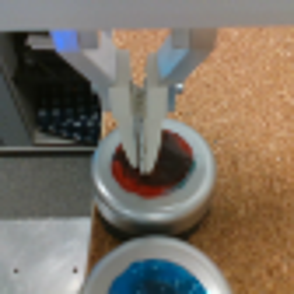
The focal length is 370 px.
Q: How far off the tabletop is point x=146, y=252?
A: Around 3.8cm.
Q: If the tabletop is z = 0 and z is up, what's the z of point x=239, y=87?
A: Around 0.0cm.
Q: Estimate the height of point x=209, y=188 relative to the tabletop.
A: Around 3.4cm.
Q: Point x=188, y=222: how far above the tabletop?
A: Around 2.4cm.
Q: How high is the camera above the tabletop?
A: Around 19.7cm.
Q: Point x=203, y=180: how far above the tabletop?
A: Around 3.7cm.
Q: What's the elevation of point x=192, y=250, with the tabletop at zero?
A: Around 3.7cm.
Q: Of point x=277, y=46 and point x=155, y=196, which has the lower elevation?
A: Point x=277, y=46.
